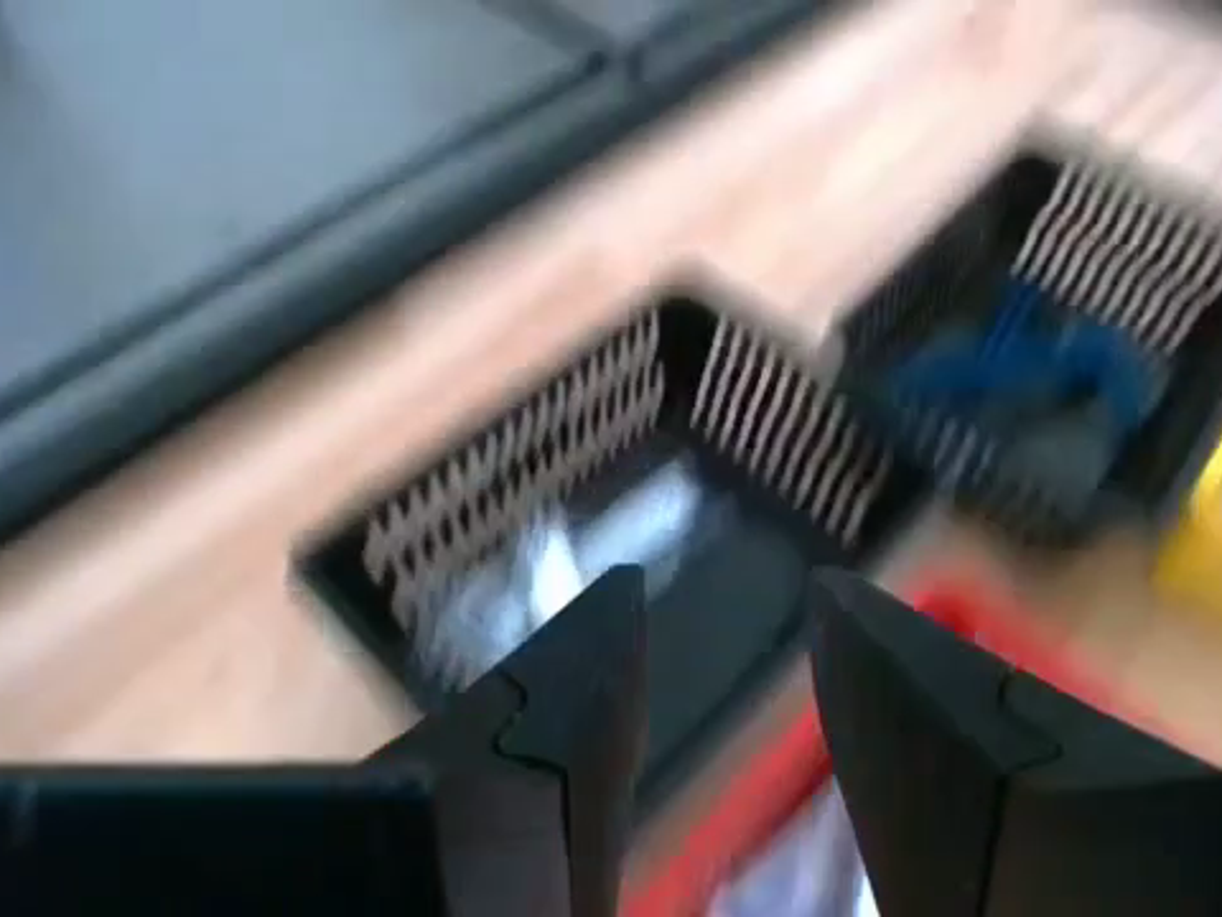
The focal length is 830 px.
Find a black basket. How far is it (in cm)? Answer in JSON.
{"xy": [1139, 268], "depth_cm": 32.9}
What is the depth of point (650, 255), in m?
0.362
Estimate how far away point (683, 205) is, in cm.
38.1
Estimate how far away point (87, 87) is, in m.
1.908
